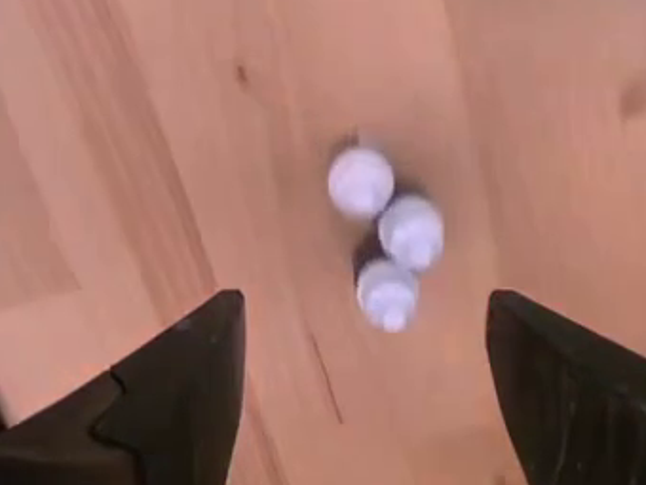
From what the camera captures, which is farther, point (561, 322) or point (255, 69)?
point (255, 69)

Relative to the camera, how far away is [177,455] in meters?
0.069

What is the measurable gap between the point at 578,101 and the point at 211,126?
0.114 m

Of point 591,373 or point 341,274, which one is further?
point 341,274

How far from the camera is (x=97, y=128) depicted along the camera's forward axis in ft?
0.631

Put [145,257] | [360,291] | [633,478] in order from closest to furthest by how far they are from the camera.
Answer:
[633,478] < [360,291] < [145,257]

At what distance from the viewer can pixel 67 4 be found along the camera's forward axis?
181mm

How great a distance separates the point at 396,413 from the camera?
0.737 feet

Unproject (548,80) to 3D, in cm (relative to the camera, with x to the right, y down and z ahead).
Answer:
(6.9, -4.9, 18.7)

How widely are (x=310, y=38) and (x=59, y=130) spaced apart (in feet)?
0.275

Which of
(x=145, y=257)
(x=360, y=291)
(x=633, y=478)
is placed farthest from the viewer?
(x=145, y=257)

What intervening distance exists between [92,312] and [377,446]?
4.42 inches

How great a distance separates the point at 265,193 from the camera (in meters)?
0.199

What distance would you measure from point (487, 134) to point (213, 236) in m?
0.094

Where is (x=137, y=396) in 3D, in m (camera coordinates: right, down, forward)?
(-0.020, 0.016, 0.066)

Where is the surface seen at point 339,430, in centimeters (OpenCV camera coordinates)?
(0.6, 6.8, 22.7)

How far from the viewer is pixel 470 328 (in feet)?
0.700

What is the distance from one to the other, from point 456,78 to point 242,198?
0.252ft

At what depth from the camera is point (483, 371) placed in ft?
0.718

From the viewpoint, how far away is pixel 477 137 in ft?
0.631

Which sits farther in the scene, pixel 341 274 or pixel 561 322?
pixel 341 274

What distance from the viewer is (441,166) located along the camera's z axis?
19.5 cm
